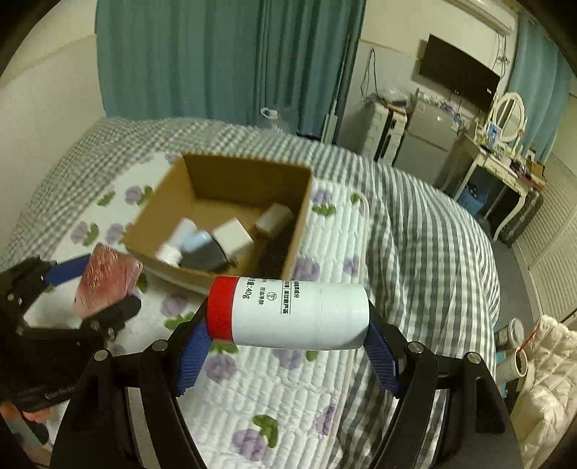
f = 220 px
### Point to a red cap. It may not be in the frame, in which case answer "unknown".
x=222, y=310

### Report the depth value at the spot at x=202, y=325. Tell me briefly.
The depth is 0.088 m.

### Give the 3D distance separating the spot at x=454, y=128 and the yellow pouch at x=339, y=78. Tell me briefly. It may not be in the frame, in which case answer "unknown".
unknown

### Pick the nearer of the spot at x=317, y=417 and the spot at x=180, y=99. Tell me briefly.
Going with the spot at x=317, y=417.

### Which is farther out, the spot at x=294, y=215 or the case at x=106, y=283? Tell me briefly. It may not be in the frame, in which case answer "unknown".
It would be the spot at x=294, y=215.

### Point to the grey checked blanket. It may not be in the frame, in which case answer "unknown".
x=425, y=231

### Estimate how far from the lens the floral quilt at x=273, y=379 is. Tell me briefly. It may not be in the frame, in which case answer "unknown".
Looks like 0.246 m.

